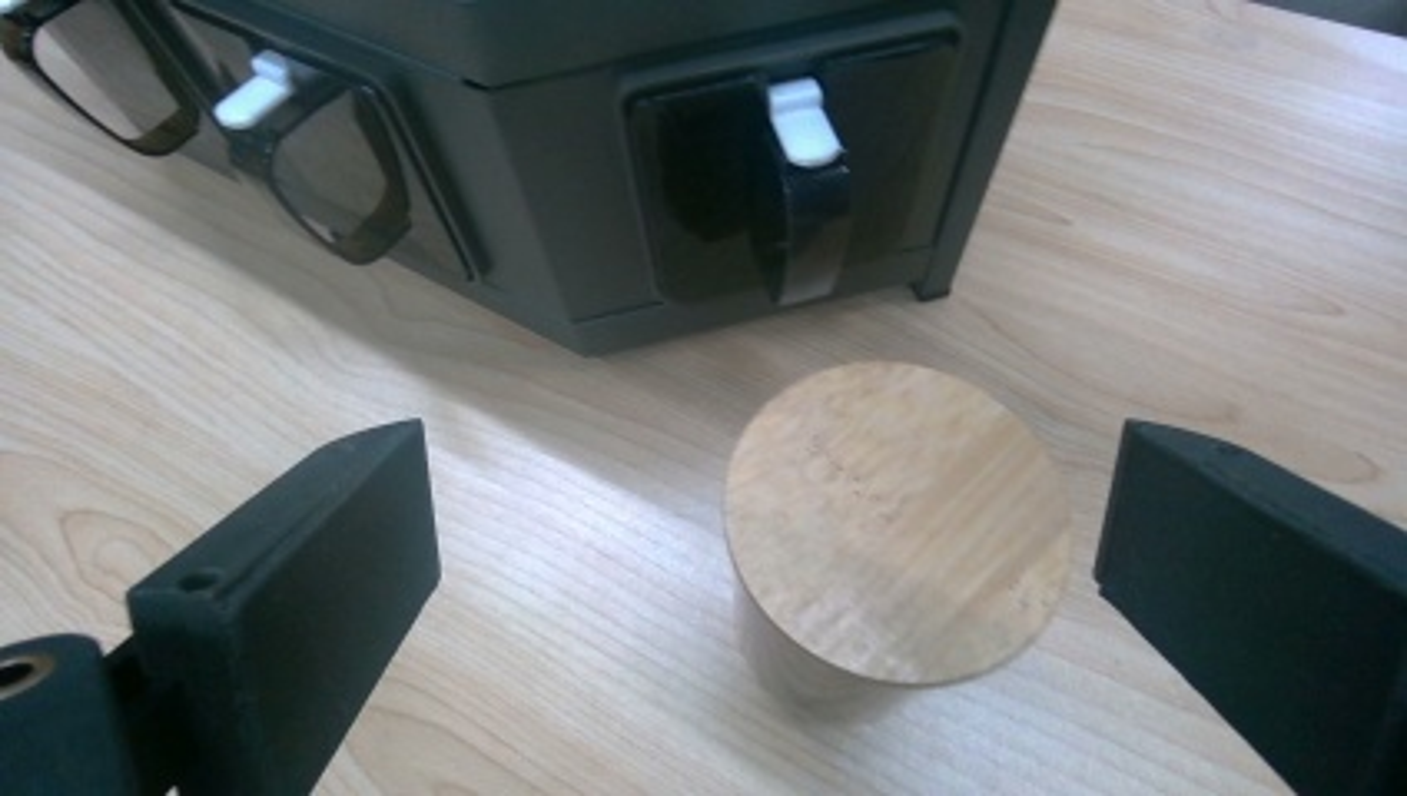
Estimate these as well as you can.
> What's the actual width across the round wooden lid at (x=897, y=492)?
0.060 m
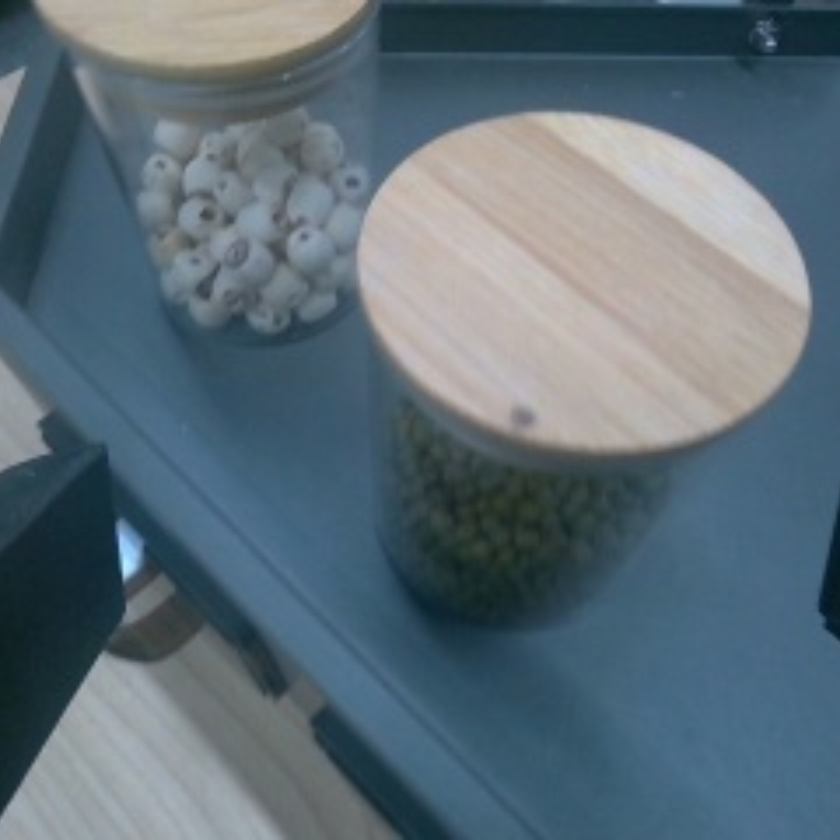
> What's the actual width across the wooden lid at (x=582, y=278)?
0.061 m
